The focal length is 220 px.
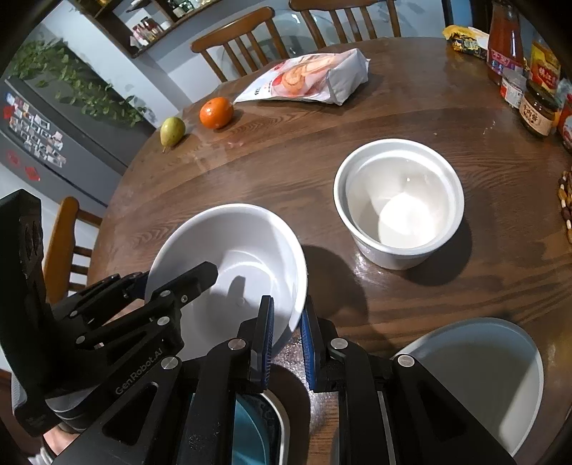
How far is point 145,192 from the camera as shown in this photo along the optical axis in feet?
1.225

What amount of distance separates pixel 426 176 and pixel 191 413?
6.96 inches

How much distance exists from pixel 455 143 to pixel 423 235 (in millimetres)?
128

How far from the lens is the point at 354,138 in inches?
8.65

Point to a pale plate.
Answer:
(479, 372)

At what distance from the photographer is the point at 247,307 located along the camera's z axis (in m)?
0.165

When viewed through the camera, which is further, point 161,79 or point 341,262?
point 161,79

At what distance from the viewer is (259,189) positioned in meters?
0.244

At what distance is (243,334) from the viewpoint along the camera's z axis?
0.089 meters

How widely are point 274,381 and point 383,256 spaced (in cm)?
13.3

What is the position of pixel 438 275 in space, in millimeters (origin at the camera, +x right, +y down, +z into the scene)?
(121, 24, 141)

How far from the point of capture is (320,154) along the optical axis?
229 millimetres

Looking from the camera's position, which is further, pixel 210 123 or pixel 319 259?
pixel 210 123

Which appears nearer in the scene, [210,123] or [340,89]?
[340,89]

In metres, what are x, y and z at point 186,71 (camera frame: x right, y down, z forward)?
(-0.595, -1.061, 0.938)

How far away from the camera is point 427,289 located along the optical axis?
0.141 meters

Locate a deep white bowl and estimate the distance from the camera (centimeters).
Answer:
(400, 204), 16.4 centimeters

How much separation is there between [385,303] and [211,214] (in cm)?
14.6

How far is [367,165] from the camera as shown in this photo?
0.461 ft
